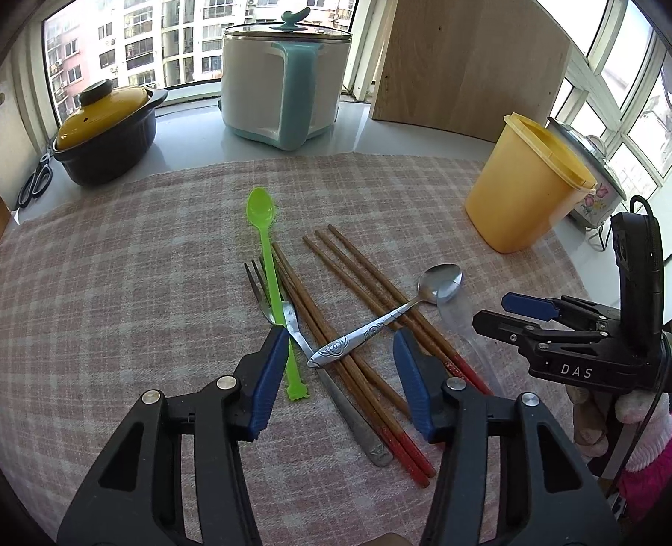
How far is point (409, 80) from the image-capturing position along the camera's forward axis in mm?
348

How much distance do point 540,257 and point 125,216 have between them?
520 mm

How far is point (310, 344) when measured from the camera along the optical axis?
7.17 inches

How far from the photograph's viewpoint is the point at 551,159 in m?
0.161

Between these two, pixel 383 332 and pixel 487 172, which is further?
pixel 487 172

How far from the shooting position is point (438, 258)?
0.819 ft

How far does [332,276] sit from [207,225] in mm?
124

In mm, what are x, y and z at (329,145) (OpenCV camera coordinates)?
(-9, -171, 323)

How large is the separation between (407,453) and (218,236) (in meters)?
0.230

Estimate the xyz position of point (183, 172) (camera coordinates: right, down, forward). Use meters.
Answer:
(-0.174, -0.112, 0.248)

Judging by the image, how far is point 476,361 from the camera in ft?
0.646

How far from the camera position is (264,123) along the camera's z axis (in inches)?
10.52

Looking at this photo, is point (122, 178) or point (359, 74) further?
point (359, 74)

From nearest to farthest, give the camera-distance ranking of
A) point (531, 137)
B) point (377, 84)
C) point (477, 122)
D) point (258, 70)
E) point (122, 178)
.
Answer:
point (531, 137) < point (258, 70) < point (122, 178) < point (377, 84) < point (477, 122)

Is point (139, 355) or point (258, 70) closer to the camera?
point (139, 355)

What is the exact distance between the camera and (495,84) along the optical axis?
36.9cm

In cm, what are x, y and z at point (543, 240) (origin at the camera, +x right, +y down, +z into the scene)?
(32.5, -4.9, 31.8)

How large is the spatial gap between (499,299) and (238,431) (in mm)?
266

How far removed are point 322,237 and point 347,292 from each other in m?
0.057

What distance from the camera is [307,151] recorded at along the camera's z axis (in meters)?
0.305

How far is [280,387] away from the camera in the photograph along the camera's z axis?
0.163m

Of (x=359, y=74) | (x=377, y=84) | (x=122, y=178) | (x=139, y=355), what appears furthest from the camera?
(x=359, y=74)

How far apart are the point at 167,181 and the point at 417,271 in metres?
0.280
